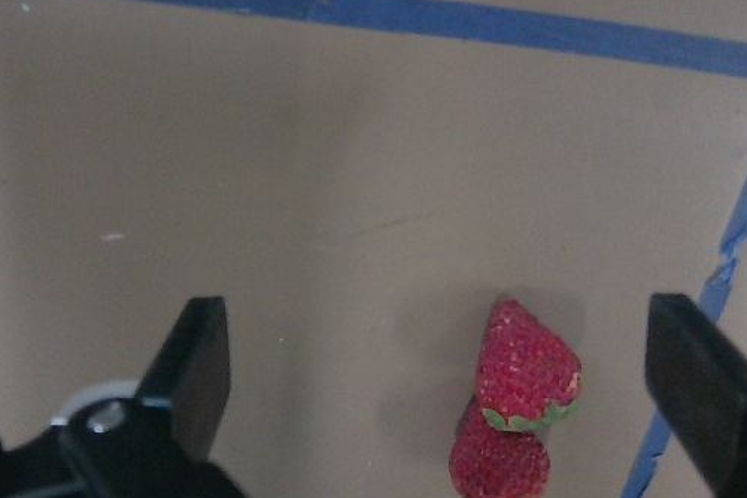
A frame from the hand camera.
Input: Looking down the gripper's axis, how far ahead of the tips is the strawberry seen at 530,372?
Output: 1.5 inches
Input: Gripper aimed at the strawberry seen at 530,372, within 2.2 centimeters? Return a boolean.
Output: false
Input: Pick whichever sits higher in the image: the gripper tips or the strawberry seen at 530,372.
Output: the gripper tips
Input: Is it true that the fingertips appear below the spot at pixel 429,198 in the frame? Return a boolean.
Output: true
